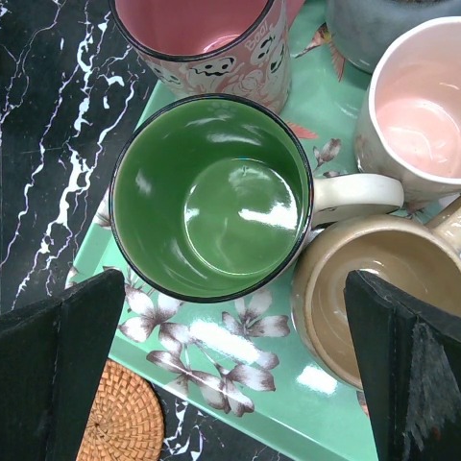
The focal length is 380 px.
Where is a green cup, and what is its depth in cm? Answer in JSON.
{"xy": [216, 202], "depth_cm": 28.0}
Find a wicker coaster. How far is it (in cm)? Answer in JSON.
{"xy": [124, 429], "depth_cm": 29.2}
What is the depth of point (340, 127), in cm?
28.4
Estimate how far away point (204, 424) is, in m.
0.289
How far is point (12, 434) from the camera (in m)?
0.078
